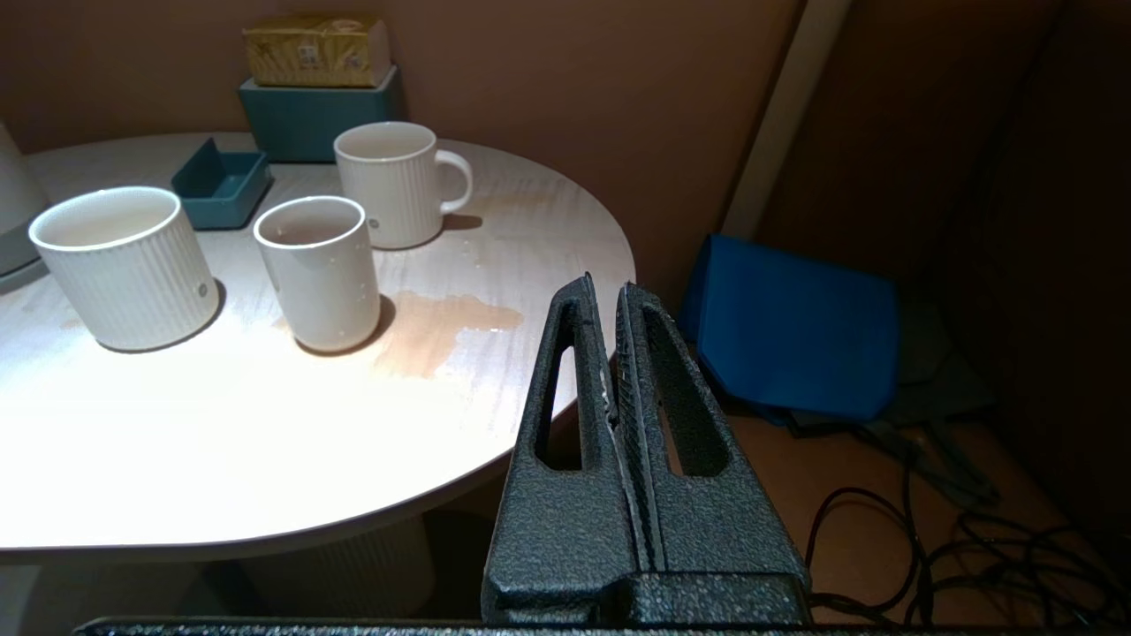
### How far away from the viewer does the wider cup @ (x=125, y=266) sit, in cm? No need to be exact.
About 39 centimeters

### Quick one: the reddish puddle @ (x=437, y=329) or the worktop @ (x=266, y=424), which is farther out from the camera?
The reddish puddle

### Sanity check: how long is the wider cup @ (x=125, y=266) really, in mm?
About 132 millimeters

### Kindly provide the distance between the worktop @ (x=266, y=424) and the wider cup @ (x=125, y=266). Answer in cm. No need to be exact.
About 15 centimeters

